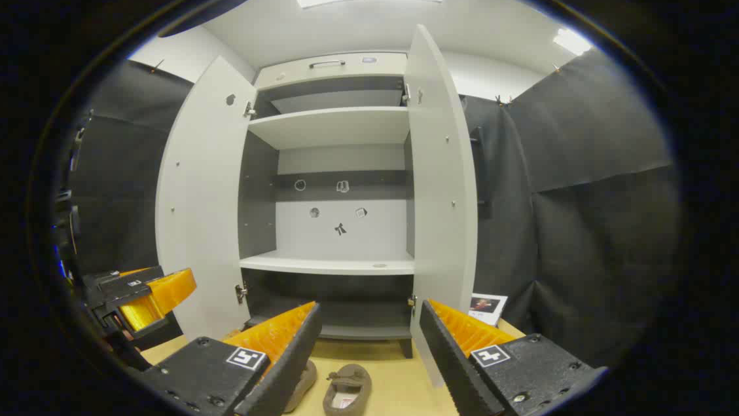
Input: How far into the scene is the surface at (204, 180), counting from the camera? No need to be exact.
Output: 14 inches
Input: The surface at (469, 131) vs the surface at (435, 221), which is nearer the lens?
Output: the surface at (435, 221)
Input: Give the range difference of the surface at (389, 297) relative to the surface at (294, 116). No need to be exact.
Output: 6 inches
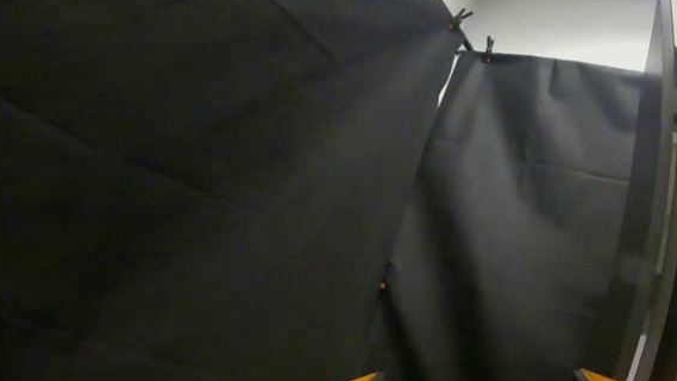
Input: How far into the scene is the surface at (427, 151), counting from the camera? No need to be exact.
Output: 36 inches
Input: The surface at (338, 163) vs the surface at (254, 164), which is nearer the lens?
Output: the surface at (254, 164)
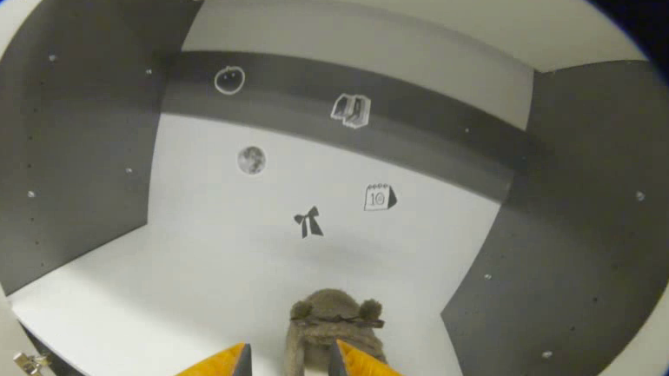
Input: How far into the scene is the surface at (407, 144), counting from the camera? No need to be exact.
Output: 13 inches
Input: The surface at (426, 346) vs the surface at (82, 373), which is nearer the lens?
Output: the surface at (82, 373)
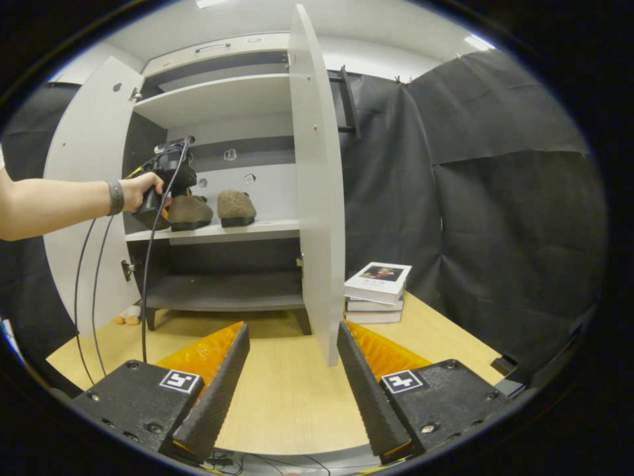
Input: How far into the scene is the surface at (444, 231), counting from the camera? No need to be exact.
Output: 39 inches
